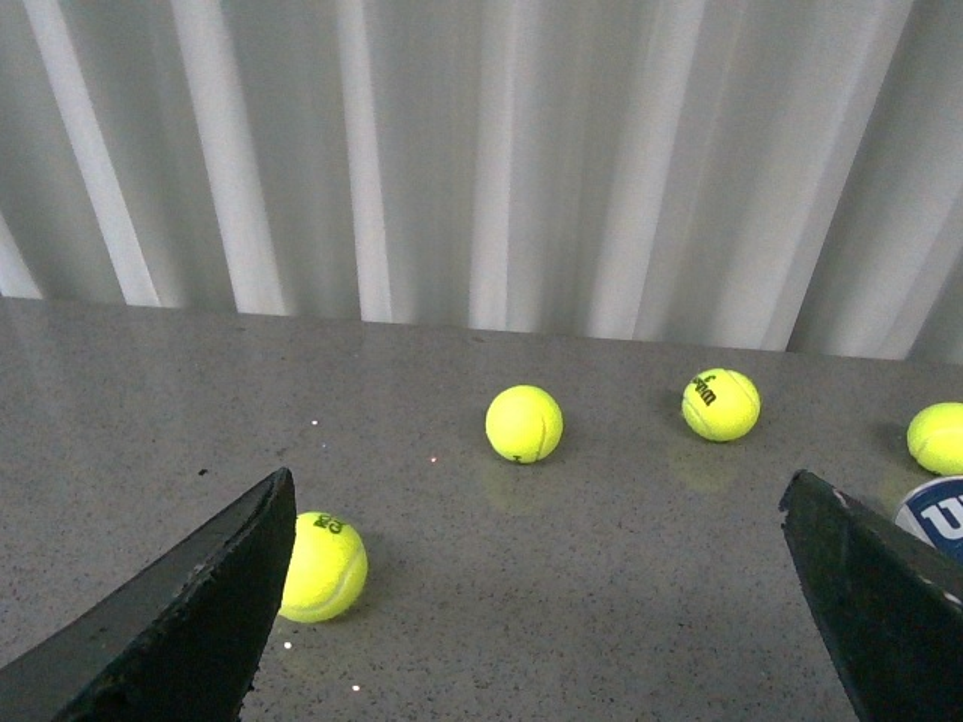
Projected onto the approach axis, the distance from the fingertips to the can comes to 19.6 cm.
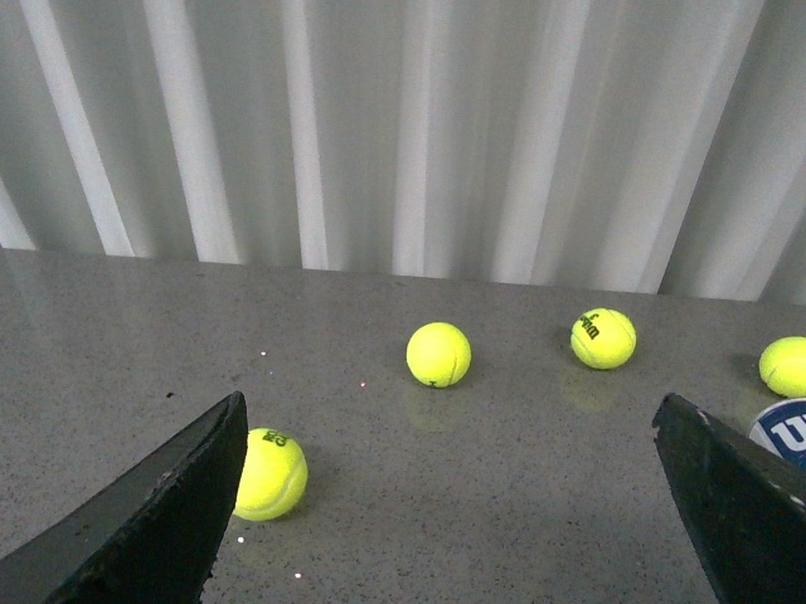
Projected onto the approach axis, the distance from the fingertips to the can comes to 19.6 cm.
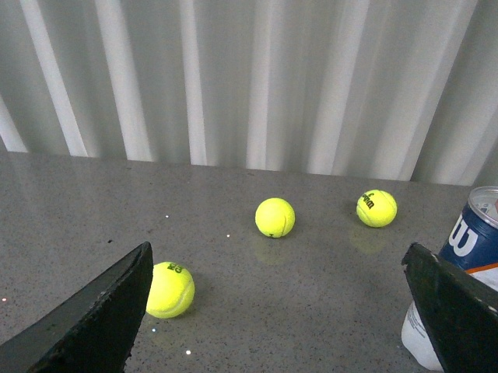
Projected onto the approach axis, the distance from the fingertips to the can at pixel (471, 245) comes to 13.4 cm.
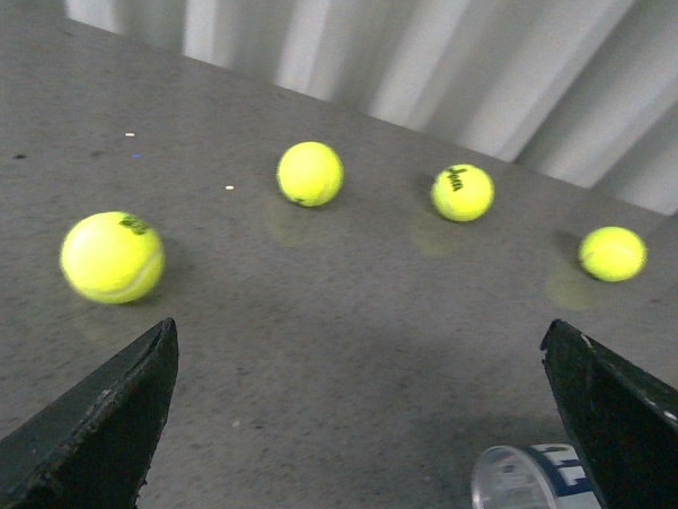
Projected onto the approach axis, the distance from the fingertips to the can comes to 9.1 cm.
